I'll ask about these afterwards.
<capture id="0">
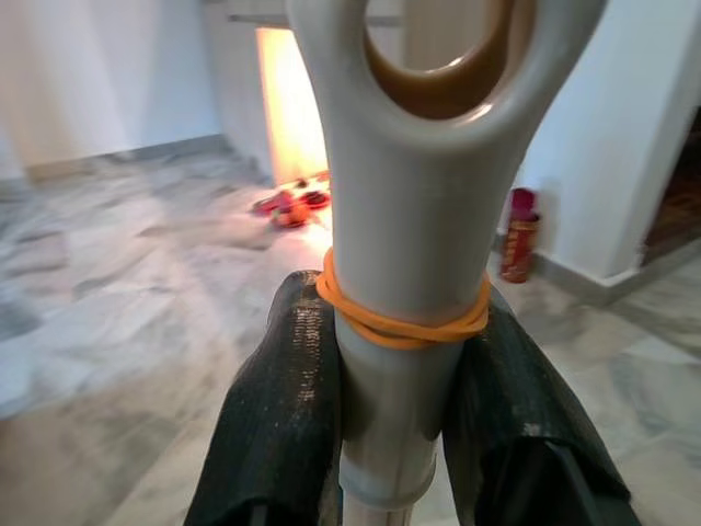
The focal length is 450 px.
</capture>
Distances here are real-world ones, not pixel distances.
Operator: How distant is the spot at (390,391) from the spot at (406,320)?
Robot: Roughly 0.6 in
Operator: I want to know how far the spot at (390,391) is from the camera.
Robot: Roughly 2.7 in
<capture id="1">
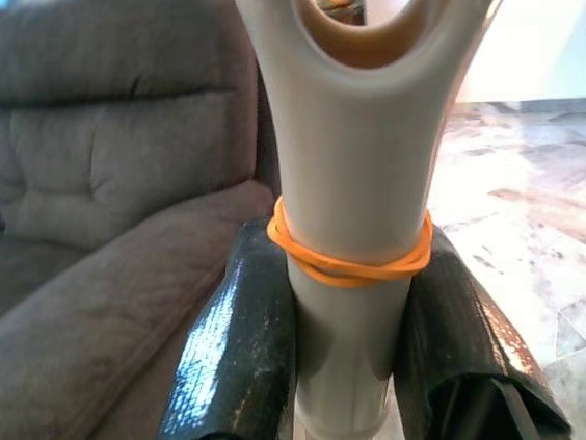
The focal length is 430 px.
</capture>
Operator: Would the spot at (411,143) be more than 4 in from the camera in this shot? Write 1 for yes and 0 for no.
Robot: 0
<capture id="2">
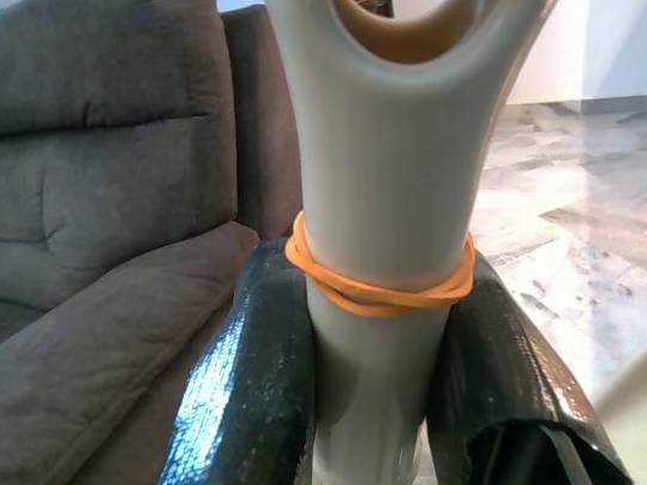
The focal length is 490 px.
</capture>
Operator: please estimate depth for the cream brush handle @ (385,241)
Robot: Roughly 2.3 in
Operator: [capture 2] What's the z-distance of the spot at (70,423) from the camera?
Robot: Roughly 19.9 in
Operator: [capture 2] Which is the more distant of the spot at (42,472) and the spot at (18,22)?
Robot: The spot at (18,22)
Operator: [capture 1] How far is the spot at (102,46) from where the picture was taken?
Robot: Roughly 33.0 in
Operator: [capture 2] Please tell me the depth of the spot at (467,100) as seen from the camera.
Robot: Roughly 2.6 in
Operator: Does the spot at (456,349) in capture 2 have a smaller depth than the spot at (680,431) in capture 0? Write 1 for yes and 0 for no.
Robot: 1
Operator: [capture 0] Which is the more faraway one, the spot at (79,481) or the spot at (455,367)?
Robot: The spot at (79,481)
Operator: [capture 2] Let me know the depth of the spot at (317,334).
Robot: Roughly 2.7 in
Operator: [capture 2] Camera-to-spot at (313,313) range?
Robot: Roughly 2.6 in
